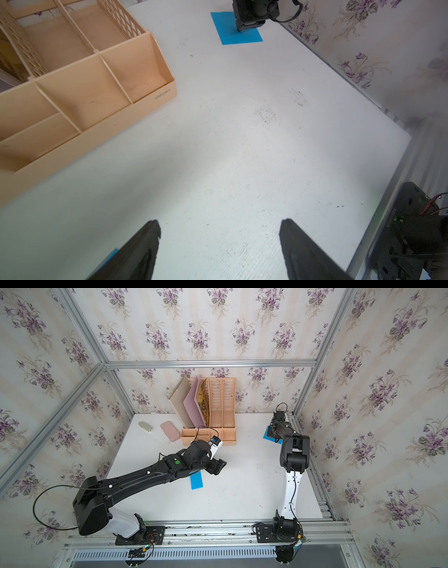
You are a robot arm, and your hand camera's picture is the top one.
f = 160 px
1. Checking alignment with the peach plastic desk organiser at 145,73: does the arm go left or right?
left
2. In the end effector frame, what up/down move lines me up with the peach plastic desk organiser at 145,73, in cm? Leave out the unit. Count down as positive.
-5.7
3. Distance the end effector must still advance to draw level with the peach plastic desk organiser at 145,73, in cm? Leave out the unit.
25.5
